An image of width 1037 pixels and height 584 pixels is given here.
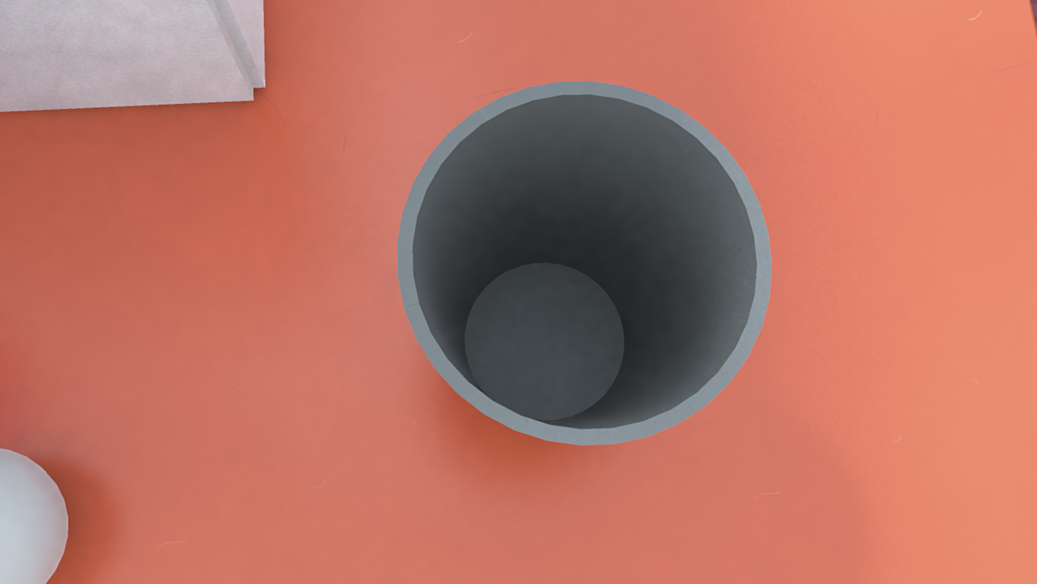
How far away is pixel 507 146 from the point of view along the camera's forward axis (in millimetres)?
216

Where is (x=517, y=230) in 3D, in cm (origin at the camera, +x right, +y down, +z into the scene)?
(0.0, -1.6, 26.3)

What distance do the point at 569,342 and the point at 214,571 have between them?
4.54 inches

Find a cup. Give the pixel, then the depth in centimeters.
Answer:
(584,262), 28.3 centimeters

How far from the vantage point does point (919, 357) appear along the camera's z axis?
29.4 centimetres

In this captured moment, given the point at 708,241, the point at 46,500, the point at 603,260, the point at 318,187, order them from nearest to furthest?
the point at 708,241, the point at 46,500, the point at 603,260, the point at 318,187

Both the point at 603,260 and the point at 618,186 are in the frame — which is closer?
the point at 618,186

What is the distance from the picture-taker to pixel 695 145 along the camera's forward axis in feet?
0.67

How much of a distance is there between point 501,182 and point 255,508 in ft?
0.38

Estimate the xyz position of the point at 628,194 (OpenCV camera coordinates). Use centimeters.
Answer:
(2.6, -2.3, 23.7)

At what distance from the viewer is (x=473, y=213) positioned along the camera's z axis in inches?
9.24

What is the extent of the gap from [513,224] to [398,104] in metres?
0.07

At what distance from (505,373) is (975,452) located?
0.14 m

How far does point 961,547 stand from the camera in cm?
28.2

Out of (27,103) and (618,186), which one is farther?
(27,103)

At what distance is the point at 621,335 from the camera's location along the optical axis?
286 mm

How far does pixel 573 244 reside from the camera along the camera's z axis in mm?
275

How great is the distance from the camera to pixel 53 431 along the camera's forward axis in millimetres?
274
